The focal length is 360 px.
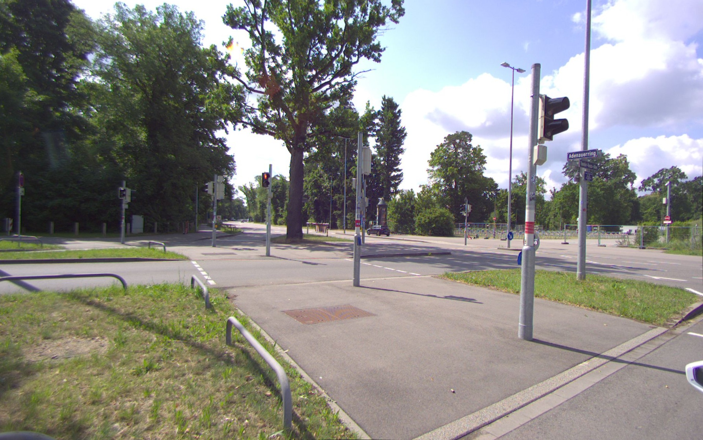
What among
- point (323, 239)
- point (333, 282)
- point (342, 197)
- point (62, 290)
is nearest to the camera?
point (62, 290)

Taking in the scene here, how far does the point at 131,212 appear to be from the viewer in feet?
92.8

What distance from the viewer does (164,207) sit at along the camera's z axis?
31.7 metres

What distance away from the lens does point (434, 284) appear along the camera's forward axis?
8.46 metres

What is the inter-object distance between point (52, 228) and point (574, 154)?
3214 centimetres

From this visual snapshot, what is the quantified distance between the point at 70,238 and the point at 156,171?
28.9 feet

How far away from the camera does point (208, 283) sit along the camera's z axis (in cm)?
738

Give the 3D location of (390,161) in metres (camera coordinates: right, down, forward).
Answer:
(6.56, -10.85, 66.07)

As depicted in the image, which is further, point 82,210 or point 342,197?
point 342,197

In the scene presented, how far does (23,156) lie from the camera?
30.5 metres

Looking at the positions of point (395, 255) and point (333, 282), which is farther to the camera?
point (395, 255)

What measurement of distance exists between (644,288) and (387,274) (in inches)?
229

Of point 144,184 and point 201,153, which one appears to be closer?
point 144,184

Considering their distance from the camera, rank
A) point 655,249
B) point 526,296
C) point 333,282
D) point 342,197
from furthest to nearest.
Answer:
point 342,197
point 655,249
point 333,282
point 526,296

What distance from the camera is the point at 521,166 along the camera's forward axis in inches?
187

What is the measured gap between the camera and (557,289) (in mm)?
7761

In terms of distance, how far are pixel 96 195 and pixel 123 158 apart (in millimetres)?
4307

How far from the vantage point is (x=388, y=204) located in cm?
6047

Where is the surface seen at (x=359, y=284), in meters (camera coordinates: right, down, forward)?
(0.11, 1.34, 8.13)

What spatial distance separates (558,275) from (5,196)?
32.9 meters

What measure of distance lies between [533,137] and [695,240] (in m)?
36.6

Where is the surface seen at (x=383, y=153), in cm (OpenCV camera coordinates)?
(530, -1208, 6512)

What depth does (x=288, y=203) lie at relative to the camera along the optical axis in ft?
73.2
